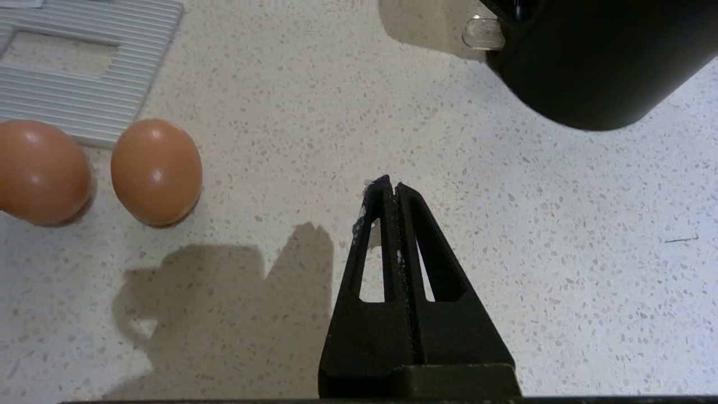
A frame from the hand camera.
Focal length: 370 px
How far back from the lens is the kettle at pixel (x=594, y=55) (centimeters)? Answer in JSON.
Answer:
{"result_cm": 20.7}
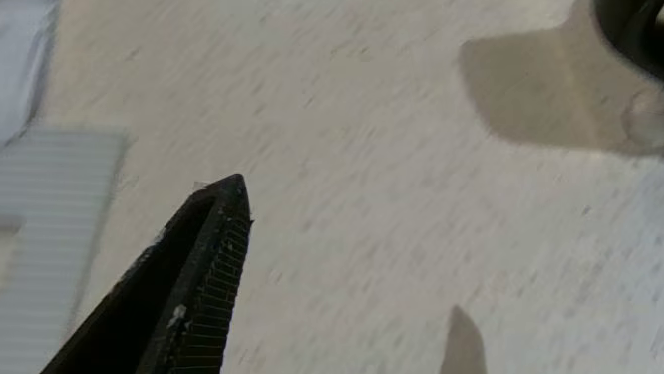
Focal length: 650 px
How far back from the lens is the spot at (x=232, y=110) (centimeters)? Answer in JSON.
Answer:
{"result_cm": 27.8}
